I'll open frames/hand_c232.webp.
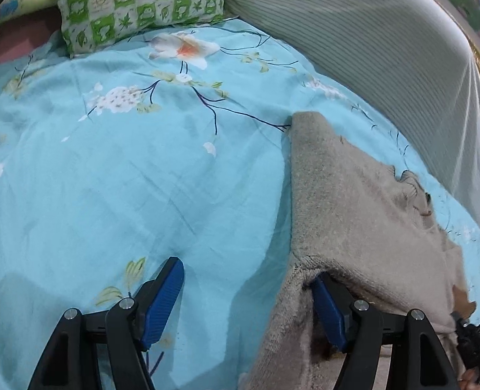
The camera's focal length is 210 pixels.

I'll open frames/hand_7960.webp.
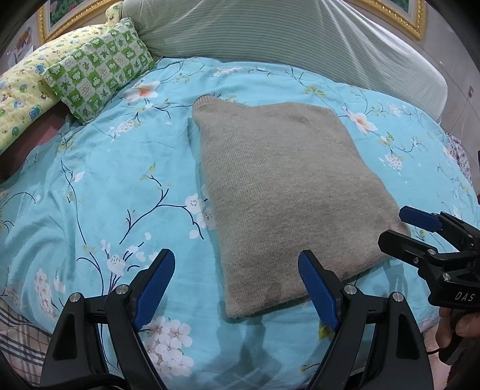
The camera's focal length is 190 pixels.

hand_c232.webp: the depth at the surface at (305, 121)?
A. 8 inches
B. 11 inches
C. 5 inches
A.
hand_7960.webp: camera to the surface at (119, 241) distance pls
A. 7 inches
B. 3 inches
A.
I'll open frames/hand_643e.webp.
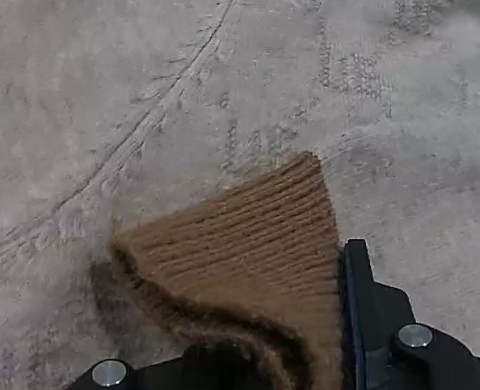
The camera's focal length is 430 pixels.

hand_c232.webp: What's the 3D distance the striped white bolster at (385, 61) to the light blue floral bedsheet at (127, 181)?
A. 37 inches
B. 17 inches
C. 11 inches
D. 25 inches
B.
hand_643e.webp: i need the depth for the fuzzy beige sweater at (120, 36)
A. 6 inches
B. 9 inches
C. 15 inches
A.
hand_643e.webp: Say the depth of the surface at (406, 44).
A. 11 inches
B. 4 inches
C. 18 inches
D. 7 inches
D.
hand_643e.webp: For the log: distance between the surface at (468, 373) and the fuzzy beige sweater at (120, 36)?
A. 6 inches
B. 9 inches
A.
